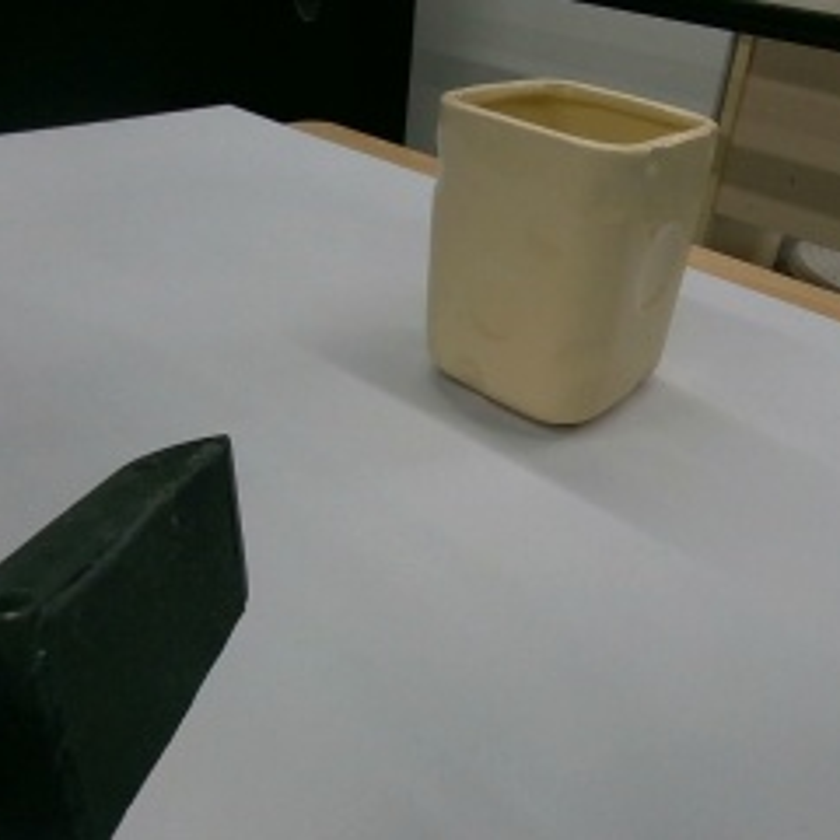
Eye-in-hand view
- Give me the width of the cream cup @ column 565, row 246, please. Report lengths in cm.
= 9.6
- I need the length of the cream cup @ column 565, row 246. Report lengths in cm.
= 13.7
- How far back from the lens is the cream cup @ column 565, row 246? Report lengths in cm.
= 24.7
